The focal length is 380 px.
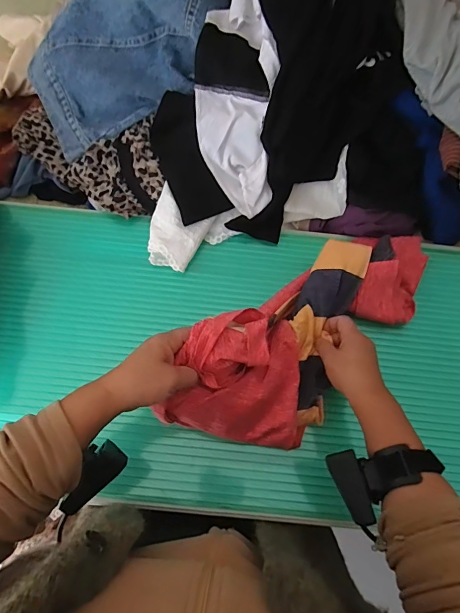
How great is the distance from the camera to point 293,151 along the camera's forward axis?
583 millimetres

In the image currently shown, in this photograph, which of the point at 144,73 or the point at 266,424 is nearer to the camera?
the point at 266,424

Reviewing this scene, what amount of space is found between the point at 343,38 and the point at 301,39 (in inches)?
2.30

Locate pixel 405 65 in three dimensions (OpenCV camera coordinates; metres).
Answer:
(0.259, -0.357, 0.568)

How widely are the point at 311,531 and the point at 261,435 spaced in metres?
0.19

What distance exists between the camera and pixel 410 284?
59.4 cm

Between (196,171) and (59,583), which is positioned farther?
(196,171)

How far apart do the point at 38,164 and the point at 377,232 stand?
604mm

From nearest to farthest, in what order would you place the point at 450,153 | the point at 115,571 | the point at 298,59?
the point at 115,571, the point at 298,59, the point at 450,153

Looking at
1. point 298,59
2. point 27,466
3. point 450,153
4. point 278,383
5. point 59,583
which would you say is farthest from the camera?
point 450,153

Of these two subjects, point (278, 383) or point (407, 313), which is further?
point (407, 313)

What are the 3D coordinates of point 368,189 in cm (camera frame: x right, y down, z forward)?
(24.2, -20.5, 67.0)

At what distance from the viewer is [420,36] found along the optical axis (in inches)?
21.81

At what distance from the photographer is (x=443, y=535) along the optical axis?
31.9 centimetres

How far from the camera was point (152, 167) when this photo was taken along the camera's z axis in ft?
1.98

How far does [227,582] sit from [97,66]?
67.6 centimetres

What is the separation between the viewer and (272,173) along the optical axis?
0.60 metres

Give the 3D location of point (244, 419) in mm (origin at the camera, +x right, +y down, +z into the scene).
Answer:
(17, 135, 460)

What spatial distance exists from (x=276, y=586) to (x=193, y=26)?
0.64 m

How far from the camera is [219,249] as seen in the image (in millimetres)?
616

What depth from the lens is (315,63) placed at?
0.52m

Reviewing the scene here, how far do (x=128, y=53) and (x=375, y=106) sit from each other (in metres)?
0.39

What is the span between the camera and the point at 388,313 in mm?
553
